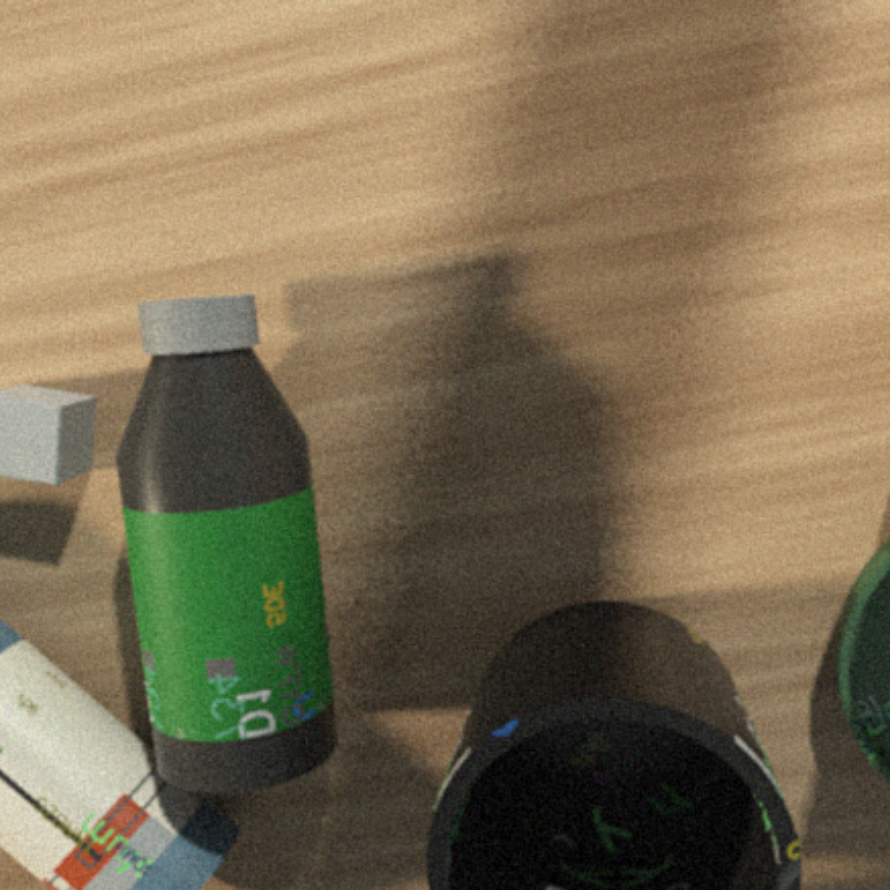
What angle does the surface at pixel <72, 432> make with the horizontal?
90 degrees.

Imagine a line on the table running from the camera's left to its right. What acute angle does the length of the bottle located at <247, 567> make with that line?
86 degrees.

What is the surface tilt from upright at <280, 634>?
43 degrees.

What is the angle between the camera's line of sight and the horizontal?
77 degrees.

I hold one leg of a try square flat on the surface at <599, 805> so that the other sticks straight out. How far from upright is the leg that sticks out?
0 degrees.

